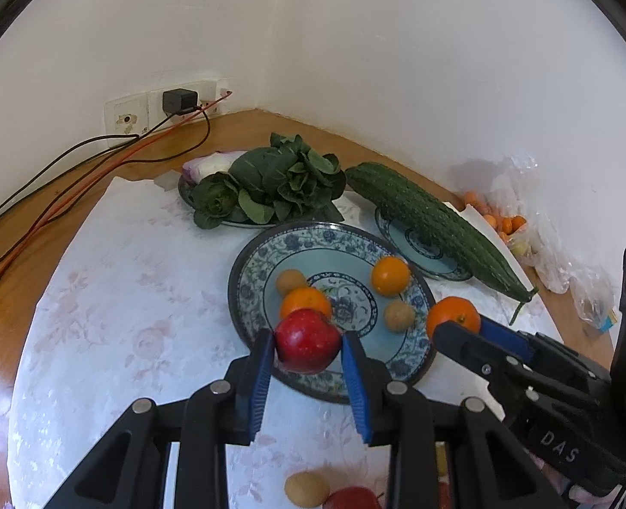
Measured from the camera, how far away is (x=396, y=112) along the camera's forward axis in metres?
0.48

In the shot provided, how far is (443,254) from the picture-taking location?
0.30 metres

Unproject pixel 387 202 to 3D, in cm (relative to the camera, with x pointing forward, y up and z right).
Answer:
(29.8, 6.1, 8.7)

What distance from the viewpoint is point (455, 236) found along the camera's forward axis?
10.21 inches

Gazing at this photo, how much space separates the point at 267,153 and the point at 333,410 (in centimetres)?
22.0

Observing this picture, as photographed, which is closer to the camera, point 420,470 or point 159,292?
point 420,470

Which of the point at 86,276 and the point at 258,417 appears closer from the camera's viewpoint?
the point at 258,417

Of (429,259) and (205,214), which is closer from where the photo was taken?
(205,214)

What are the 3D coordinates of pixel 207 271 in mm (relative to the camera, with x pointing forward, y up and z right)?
(207, -13, -88)

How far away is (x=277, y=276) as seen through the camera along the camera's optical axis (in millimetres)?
215

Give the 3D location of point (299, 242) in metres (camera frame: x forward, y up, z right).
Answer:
(0.247, 0.011, -0.012)

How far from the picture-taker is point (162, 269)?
197mm

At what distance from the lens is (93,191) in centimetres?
25.5

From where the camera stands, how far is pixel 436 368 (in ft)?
0.62

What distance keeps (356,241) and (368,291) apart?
0.187 feet

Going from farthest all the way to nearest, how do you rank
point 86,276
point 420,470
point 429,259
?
point 429,259 → point 86,276 → point 420,470

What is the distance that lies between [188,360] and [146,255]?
0.11 metres

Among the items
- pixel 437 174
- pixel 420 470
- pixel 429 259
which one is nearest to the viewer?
pixel 420 470

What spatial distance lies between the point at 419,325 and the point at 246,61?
655mm

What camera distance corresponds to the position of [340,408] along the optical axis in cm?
15.2

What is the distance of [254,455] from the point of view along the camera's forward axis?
118 millimetres

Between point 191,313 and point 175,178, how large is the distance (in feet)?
0.67

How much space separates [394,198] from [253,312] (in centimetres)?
20.5
